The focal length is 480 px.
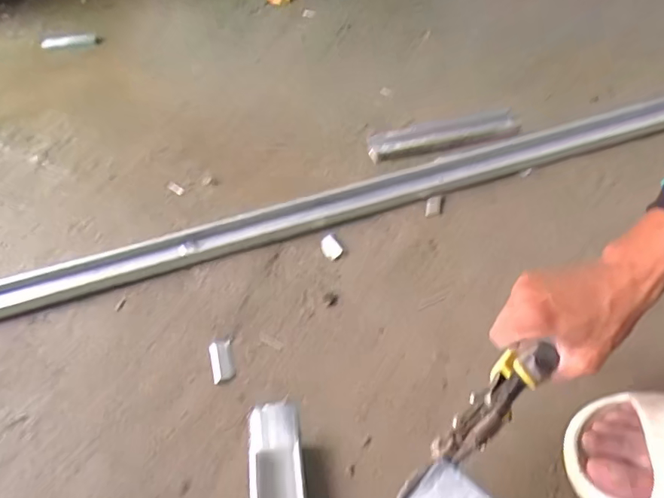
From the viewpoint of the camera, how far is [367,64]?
1.302 m

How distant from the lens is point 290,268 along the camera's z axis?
2.107 ft

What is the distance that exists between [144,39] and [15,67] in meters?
0.328

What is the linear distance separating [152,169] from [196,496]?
1.801 ft

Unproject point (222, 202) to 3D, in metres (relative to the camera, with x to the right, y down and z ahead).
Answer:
(-0.175, -0.074, 0.761)

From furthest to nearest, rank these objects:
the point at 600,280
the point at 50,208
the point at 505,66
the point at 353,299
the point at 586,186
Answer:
the point at 505,66 → the point at 50,208 → the point at 586,186 → the point at 353,299 → the point at 600,280

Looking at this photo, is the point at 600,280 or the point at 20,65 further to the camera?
the point at 20,65

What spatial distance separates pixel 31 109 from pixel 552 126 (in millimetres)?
1261

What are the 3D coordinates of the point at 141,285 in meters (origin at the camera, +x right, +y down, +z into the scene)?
(-0.253, 0.048, 0.634)

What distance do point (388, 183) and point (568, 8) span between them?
3.004 feet

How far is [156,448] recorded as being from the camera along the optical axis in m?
0.493

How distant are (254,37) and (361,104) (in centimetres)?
36.3

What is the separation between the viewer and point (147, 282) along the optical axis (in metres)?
0.636

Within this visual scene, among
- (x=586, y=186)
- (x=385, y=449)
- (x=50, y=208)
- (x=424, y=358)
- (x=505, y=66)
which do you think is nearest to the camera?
(x=385, y=449)

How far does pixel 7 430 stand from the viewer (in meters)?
0.513

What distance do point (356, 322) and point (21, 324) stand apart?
425mm

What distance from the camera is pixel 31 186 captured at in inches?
30.60

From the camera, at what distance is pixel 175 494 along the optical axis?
0.464 meters

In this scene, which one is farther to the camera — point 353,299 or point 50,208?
point 50,208

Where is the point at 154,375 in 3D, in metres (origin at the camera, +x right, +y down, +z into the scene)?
(-0.204, 0.146, 0.549)

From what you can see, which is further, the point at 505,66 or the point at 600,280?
the point at 505,66

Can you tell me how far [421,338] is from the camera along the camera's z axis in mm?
558

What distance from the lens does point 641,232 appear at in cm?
37.1
